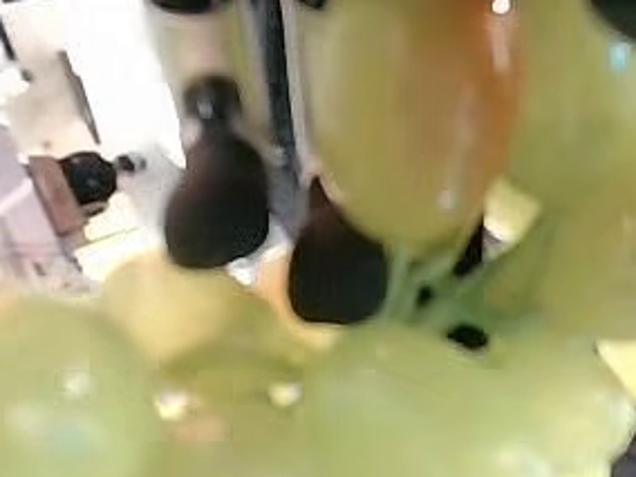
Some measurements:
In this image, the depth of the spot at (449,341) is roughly 95 millimeters.
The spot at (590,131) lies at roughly 87 millimeters from the camera.
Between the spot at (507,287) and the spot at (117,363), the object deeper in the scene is the spot at (507,287).
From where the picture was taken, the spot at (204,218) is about 104 millimeters away.
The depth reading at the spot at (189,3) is 100 millimeters.
